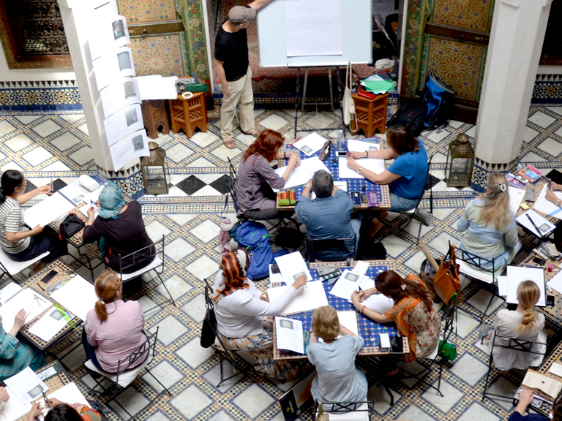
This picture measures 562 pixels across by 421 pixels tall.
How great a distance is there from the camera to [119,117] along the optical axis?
8.63 meters

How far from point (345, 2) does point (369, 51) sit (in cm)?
63

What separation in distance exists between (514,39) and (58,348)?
5646 millimetres

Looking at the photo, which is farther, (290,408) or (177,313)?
(177,313)

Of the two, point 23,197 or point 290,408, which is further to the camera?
point 23,197

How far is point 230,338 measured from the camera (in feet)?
21.0

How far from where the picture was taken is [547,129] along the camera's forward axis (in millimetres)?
9699

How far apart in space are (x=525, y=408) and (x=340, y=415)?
1431 mm

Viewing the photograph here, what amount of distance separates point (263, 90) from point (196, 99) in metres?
1.14

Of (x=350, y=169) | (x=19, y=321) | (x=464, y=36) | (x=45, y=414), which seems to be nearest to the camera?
(x=45, y=414)

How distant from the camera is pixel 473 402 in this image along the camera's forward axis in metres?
6.52

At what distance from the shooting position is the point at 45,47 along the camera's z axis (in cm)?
999

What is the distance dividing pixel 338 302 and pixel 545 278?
190 centimetres

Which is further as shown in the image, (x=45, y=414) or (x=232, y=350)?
(x=232, y=350)

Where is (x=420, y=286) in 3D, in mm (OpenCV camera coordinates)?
(1154, 627, 6123)

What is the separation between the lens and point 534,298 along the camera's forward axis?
19.3 ft

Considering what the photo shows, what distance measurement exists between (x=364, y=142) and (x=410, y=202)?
2.95 feet

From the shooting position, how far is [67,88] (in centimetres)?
1016

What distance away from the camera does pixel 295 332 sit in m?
6.25

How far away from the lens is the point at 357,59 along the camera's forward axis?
9.29 metres

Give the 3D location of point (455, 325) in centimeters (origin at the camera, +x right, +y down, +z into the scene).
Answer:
(172, 113, 723)

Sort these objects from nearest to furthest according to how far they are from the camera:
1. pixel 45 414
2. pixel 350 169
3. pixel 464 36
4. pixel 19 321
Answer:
pixel 45 414
pixel 19 321
pixel 350 169
pixel 464 36

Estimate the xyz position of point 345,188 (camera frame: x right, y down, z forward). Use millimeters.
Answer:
(654, -220, 7642)
